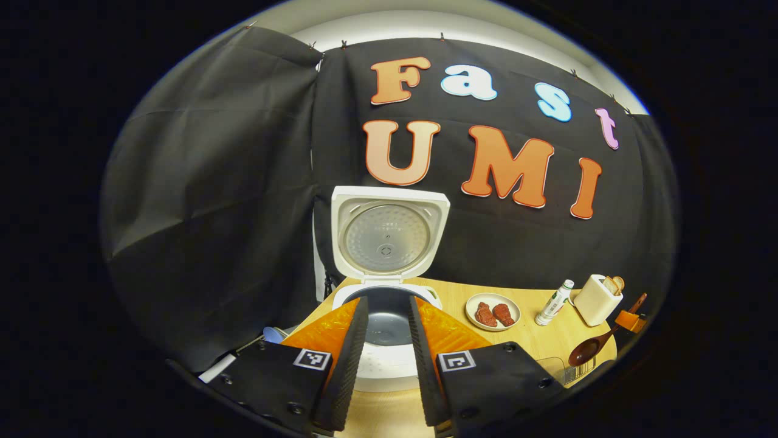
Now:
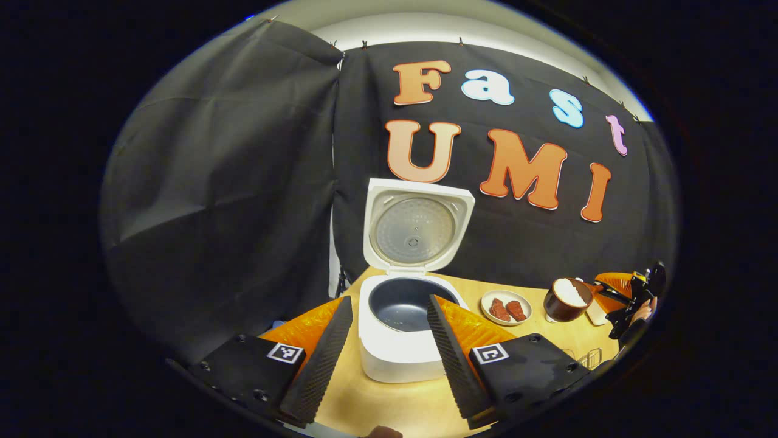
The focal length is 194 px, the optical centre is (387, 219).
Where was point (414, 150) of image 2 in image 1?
[393, 151]
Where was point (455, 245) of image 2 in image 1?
[432, 251]
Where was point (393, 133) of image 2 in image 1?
[371, 134]
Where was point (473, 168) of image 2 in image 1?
[454, 167]
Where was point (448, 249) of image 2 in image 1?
[424, 256]
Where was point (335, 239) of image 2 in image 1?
[317, 244]
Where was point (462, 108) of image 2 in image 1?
[441, 105]
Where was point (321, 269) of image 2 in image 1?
[307, 274]
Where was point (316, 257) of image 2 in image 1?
[300, 262]
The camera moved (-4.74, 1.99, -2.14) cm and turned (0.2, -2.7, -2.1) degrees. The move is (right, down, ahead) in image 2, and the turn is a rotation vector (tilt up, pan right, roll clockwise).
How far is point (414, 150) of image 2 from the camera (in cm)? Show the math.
Match in image 1: (393, 151)
Lens distortion: too large to triangulate
Depth by eye ≈ 79.0 cm
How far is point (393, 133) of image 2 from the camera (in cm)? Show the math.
Match in image 1: (371, 134)
Lens distortion: too large to triangulate
Depth by eye ≈ 80.7 cm
